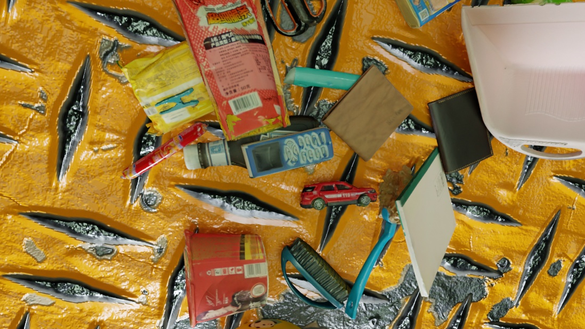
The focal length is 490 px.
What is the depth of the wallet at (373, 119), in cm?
74.3
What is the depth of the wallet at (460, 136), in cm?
78.7
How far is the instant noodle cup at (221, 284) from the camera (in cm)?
71.7
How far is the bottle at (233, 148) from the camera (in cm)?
71.4
